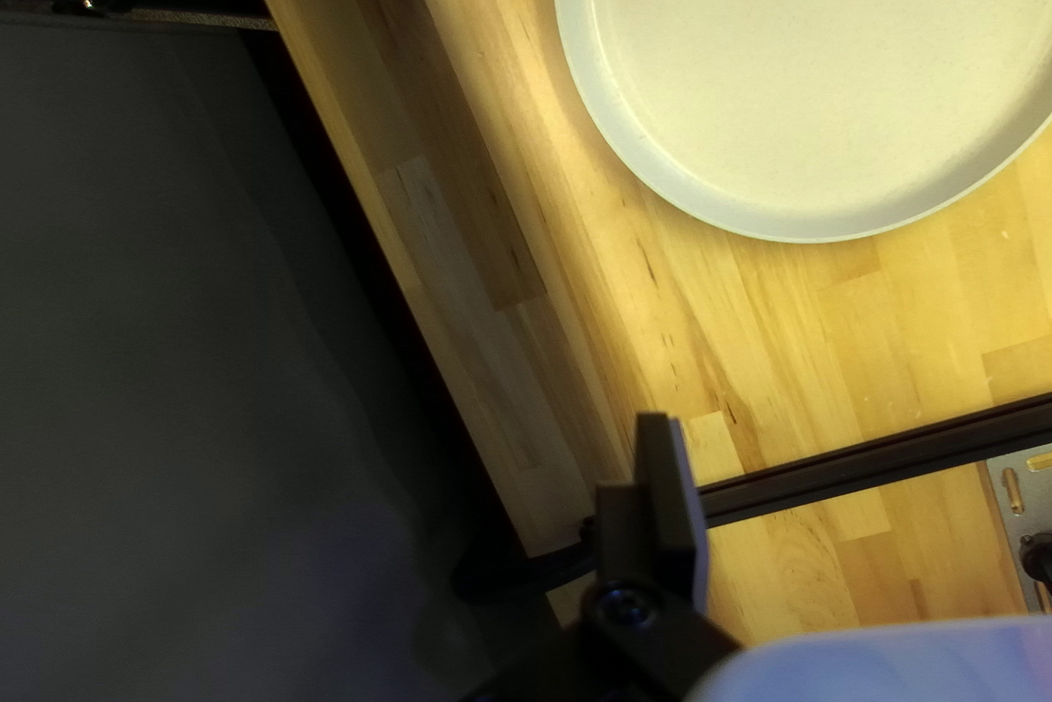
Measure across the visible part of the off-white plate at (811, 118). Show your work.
Real size ~ 21.4 cm
Edges: (595, 120), (1048, 120)
Apparent size = 1048 - 595 = 453 px
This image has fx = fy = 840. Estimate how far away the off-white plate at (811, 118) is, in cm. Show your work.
Distance = focal length * real size / apparent size = 840 * 21.4 / 453 = 39.7 cm
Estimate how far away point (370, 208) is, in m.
0.486
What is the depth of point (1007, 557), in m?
0.492
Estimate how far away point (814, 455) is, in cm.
49.1
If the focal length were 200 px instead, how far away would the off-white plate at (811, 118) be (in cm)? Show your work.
Distance = focal length * real size / apparent size = 200 * 21.4 / 453 = 9.4 cm
